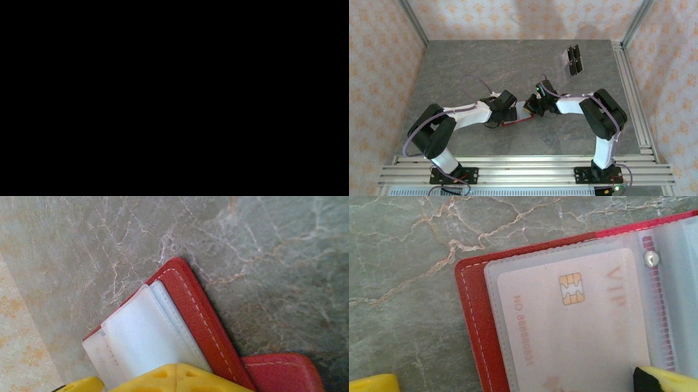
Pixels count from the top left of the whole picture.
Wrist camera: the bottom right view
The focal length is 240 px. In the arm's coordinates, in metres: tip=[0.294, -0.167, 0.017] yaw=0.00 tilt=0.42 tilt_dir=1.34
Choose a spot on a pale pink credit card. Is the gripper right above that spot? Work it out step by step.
Pale pink credit card: at (575, 339)
Going straight down, the gripper lands at: (513, 375)
Gap right in the image ≈ 0.025 m
Gap up in the image ≈ 0.015 m
Image right, in the arm's axes = (cos(yaw), sin(yaw)) = (cos(0.00), sin(0.00)) = (1.000, 0.000)
Image up, in the arm's axes = (-sin(yaw), cos(yaw)) = (0.000, 1.000)
Move = gap right × image right + gap up × image up = 0.025 × (1.000, 0.000) + 0.015 × (0.000, 1.000) = (0.025, 0.015) m
Target = tip + move = (0.294, -0.167) + (0.025, 0.015) = (0.319, -0.152) m
Length of the move = √(0.025² + 0.015²) = 0.029 m
Lined up (within 0.02 m)? 0.029 ≥ 0.02, so no
